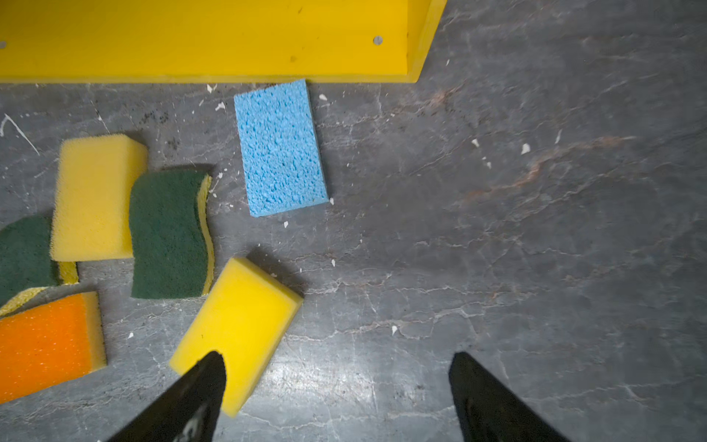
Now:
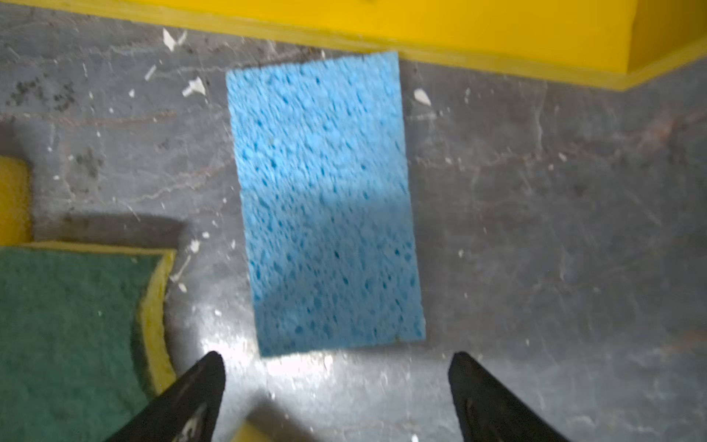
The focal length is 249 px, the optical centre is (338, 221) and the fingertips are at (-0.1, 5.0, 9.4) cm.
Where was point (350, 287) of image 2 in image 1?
[290, 178]
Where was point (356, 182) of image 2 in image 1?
[290, 132]
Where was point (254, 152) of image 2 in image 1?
[246, 125]
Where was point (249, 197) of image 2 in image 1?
[244, 144]
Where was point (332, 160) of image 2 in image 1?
[279, 125]
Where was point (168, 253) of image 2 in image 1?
[208, 177]
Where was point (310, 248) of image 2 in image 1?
[271, 163]
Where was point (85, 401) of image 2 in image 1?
[175, 230]
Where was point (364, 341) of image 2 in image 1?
[298, 202]
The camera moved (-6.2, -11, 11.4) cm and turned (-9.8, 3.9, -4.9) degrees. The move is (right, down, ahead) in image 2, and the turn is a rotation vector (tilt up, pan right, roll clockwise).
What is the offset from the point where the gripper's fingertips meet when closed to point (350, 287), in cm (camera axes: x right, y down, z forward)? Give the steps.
In image 1: (290, 178)
Lens distortion: small
Without the rotation = (290, 178) rotated by (9.8, -3.9, 4.9) degrees = (275, 126)
Disparity in y = 126 − 287 = -161 px
Pixels from centre = 126 − 221 = -95 px
Depth = (focal length × move down − pixels from centre × move ahead) ÷ disparity = (249 × (-11) − (-95) × 11.4) ÷ (-161) = (-2739 − (-1083)) ÷ (-161) = -1656 ÷ (-161) = 10.3 cm
Right of the camera = (x − centre x) × depth ÷ focal length = (350 − 338) × 10.3 ÷ 249 = 0.5 cm
Down from the camera = (y − centre y) × depth ÷ focal length = (287 − 221) × 10.3 ÷ 249 = 2.7 cm
From the fingertips = (right, down, depth) − fingertips = (0.5, 2.7, 10.3) − (-0.1, 5.0, 9.4) = (0.6, -2.3, 0.9) cm
Between the fingers? no
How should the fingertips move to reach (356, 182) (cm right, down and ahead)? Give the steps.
In image 1: (290, 132)
Lens distortion: small, but non-square pixels can throw off triangulation
Depth ≈ 10.9 cm
Right of the camera = (x − centre x) × depth ÷ focal length = (356 − 338) × 10.9 ÷ 249 = 0.8 cm
Down from the camera = (y − centre y) × depth ÷ focal length = (182 − 221) × 10.9 ÷ 249 = -1.7 cm
From the fingertips = (right, down, depth) − fingertips = (0.8, -1.7, 10.9) − (-0.1, 5.0, 9.4) = (0.9, -6.7, 1.5) cm
Between the fingers? no
